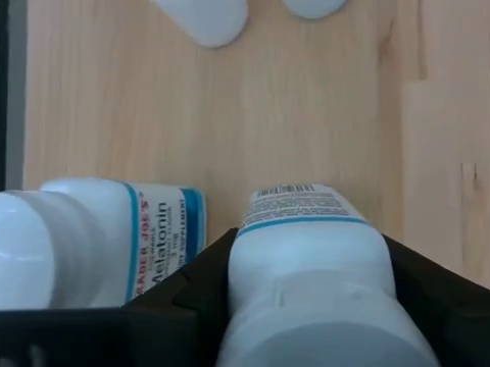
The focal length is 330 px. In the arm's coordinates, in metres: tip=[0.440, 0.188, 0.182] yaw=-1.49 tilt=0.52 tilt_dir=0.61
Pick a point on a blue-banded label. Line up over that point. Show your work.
Blue-banded label: at (296, 207)
Spot straight below the gripper: (300, 244)
Error right in the image: about 0.003 m
Error up in the image: about 0.011 m
Image right, in the arm's axes = (cos(yaw), sin(yaw)) = (cos(-1.49), sin(-1.49)) = (0.081, -0.997)
Image up, in the arm's axes = (-sin(yaw), cos(yaw)) = (0.997, 0.081)
Move = error right * image right + error up * image up = 0.003 * (0.081, -0.997) + 0.011 * (0.997, 0.081) = (0.011, -0.002) m
Goal = tip + move = (0.440, 0.188) + (0.011, -0.002) = (0.451, 0.186) m
Distance to move = sqrt(0.011^2 + (-0.002)^2) = 0.011 m
Lined up before moving (within 0.02 m)? 0.011 < 0.02, so yes
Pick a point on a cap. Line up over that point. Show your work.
Cap: at (328, 331)
Spot straight below the gripper: (300, 244)
Error right in the image: about 0.015 m
Error up in the image: about -0.011 m
Image right, in the arm's axes = (cos(yaw), sin(yaw)) = (cos(-1.49), sin(-1.49)) = (0.081, -0.997)
Image up, in the arm's axes = (-sin(yaw), cos(yaw)) = (0.997, 0.081)
Move = error right * image right + error up * image up = 0.015 * (0.081, -0.997) + (-0.011) * (0.997, 0.081) = (-0.010, -0.016) m
Goal = tip + move = (0.440, 0.188) + (-0.010, -0.016) = (0.430, 0.172) m
Distance to move = sqrt((-0.010)^2 + (-0.016)^2) = 0.019 m
Lined up before moving (within 0.02 m)? 0.019 < 0.02, so yes
